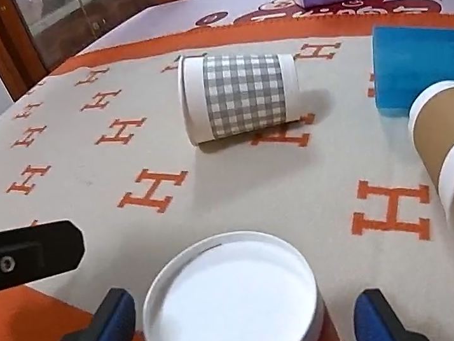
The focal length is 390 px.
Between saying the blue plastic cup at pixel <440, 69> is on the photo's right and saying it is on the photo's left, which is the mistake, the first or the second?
The second
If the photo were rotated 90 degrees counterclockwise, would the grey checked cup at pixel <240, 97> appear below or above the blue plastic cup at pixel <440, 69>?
Below
